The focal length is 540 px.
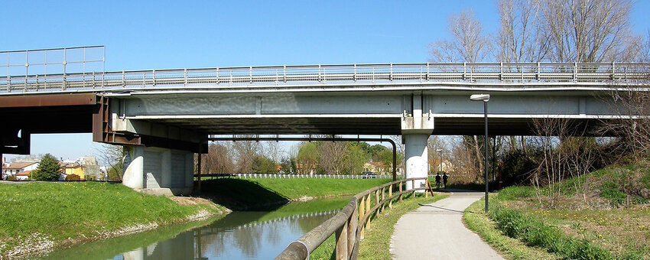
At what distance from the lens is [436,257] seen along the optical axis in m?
10.3

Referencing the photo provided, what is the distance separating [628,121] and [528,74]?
222 inches

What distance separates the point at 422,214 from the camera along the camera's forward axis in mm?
18891

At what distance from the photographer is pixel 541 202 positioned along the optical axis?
21.4 metres

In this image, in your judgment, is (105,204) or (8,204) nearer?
(8,204)

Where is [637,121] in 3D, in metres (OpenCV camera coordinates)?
(14.32, -0.37, 24.73)

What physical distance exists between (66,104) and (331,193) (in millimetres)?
35760

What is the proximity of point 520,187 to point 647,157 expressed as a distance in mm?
5742

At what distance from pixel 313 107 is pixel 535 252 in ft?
61.5

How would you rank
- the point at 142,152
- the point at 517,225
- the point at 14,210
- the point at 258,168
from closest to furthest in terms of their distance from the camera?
the point at 517,225
the point at 14,210
the point at 142,152
the point at 258,168

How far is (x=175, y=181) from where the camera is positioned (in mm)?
36594

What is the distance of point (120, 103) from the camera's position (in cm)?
2984

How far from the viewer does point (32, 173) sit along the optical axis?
75938 mm

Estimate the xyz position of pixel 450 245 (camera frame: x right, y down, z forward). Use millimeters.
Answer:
(2743, 2526, 11766)

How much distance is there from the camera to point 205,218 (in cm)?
3219

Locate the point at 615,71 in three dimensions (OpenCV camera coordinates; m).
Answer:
(14.35, -2.89, 26.69)

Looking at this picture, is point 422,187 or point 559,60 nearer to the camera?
point 422,187

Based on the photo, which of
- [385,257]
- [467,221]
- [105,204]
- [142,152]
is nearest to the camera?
[385,257]

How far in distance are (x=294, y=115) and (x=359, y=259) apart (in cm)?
1821

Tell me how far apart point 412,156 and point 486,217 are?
12621 millimetres

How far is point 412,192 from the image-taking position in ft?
92.7

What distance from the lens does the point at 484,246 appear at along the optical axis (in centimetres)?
1164

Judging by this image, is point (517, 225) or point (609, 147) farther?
point (609, 147)
